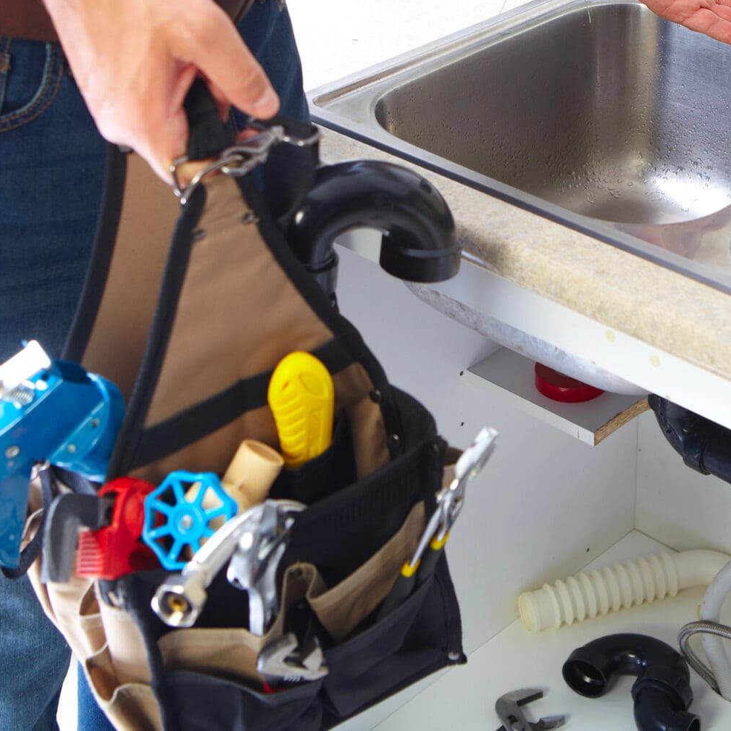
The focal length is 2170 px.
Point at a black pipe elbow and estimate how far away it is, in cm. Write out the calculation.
Location: (380, 211)
Opposite edges: (297, 207), (458, 236)
Apparent size = sqrt((458 - 297)^2 + (236 - 207)^2) = 164 px
True size: about 10.1 cm
Distance = focal length * true size / apparent size = 2170 * 10.1 / 164 = 133.6 cm
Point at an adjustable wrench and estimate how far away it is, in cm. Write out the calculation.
Location: (237, 561)
Opposite edges: (165, 622), (304, 509)
Apparent size = sqrt((304 - 165)^2 + (622 - 509)^2) = 179 px
True size: about 9.8 cm
Distance = focal length * true size / apparent size = 2170 * 9.8 / 179 = 118.8 cm
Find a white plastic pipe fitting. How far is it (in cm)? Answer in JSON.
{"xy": [632, 589], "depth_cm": 208.0}
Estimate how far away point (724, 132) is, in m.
1.823
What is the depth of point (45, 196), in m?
1.318
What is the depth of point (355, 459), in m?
1.292
